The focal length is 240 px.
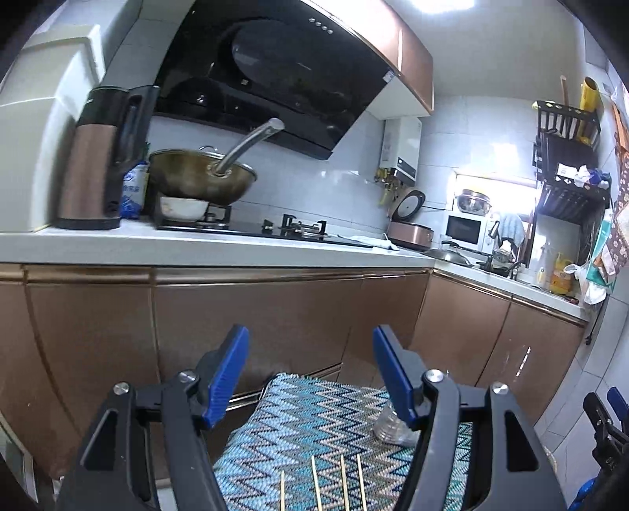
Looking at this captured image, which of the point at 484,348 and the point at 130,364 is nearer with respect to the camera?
the point at 130,364

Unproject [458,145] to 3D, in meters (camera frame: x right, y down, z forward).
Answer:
(1.137, -0.916, 1.440)

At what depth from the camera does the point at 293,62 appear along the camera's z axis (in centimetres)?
62.4

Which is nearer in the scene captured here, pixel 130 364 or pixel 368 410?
pixel 130 364

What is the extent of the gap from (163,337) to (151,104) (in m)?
0.415

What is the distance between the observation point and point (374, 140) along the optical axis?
4.735ft

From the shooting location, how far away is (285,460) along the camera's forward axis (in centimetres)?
32.9

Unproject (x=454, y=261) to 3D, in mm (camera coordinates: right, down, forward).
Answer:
(746, -16, 1102)

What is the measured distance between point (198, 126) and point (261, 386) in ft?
3.111

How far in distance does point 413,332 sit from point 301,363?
79.9 cm

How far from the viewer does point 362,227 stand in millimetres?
1574

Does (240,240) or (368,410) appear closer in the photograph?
(240,240)

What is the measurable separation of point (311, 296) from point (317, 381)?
230 mm

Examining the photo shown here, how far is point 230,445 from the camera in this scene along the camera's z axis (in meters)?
0.344

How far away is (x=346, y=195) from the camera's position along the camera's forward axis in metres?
1.406

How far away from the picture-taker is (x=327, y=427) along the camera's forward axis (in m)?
0.432

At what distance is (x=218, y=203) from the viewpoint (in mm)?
622
